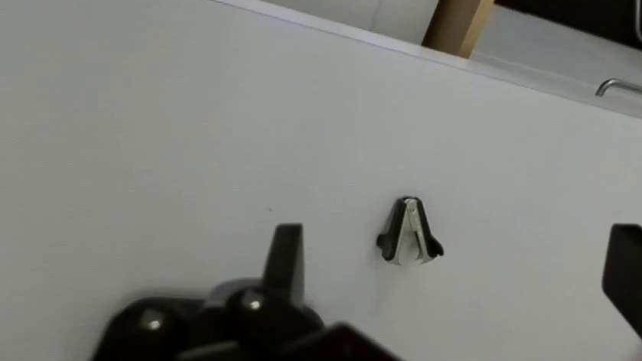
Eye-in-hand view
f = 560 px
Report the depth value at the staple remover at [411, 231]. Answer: Maybe 45.3 centimeters.
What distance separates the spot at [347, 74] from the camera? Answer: 38.7 centimeters from the camera.
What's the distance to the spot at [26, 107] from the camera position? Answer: Depth: 36.4 centimeters.
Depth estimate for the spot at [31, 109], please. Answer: I'd say 36.5 centimeters.
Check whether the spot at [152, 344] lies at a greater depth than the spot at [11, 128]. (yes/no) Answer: No
